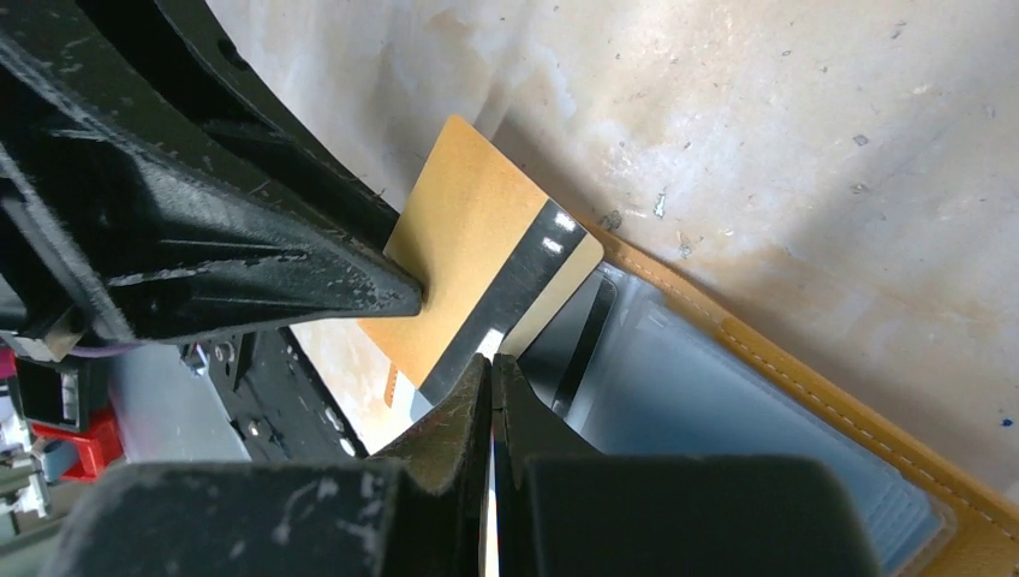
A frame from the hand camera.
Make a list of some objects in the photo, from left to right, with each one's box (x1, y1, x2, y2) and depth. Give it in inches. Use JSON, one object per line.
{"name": "red plastic object", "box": [31, 408, 124, 482], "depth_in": 26.3}
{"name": "brown leather wallet", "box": [588, 226, 1019, 576], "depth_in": 3.5}

